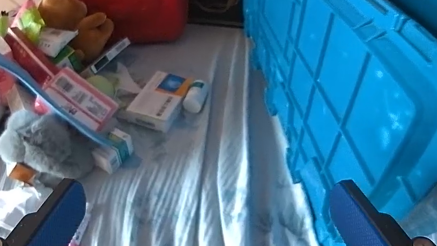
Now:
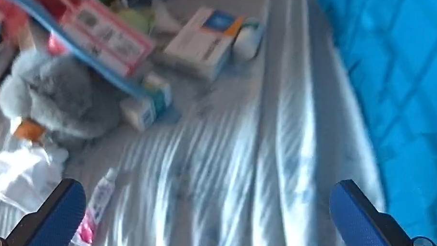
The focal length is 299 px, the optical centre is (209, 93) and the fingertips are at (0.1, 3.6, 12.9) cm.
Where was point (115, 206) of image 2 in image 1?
[92, 231]
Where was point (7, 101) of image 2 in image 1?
[5, 149]
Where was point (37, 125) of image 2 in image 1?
[29, 168]
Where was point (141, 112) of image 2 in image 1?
[109, 158]
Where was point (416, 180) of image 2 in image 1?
[318, 197]
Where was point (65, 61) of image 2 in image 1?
[49, 118]
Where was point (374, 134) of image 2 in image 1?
[289, 163]
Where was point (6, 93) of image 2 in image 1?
[4, 142]
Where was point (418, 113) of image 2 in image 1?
[309, 144]
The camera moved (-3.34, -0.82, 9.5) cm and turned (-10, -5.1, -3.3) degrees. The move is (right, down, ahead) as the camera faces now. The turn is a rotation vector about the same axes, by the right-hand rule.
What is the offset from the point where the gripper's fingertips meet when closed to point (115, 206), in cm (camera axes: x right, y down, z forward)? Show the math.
Same point in image 1: (92, 231)
Lens distortion: too large to triangulate
Estimated depth ≈ 28.2 cm
Right of the camera ≈ -9.6 cm
Down from the camera ≈ 11.7 cm
From the fingertips = (right, down, depth) − fingertips = (-9.6, 11.7, 28.2) − (0.1, 3.6, 12.9) = (-9.7, 8.1, 15.3) cm
Between the fingers? no
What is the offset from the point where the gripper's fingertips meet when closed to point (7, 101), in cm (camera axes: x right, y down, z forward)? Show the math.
Same point in image 1: (5, 149)
Lens distortion: too large to triangulate
Estimated depth ≈ 25.9 cm
Right of the camera ≈ -20.9 cm
Down from the camera ≈ 0.8 cm
From the fingertips = (right, down, depth) − fingertips = (-20.9, 0.8, 25.9) − (0.1, 3.6, 12.9) = (-21.0, -2.8, 13.0) cm
Between the fingers? no
